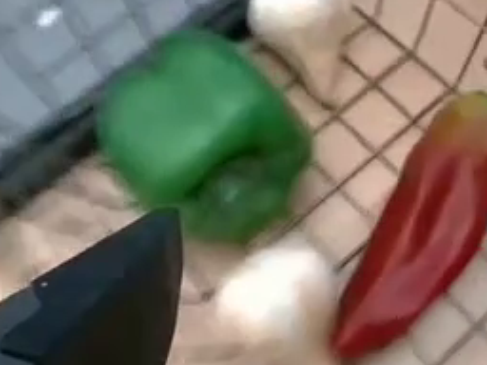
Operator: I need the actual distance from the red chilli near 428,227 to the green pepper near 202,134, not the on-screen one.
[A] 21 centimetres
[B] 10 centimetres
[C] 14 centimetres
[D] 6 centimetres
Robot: B
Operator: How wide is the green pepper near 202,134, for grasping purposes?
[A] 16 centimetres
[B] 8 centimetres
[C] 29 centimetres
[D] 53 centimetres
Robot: B
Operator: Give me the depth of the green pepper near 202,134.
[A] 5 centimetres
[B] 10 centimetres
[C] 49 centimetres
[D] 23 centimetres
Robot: D
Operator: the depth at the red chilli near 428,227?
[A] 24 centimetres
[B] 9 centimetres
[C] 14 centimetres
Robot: A
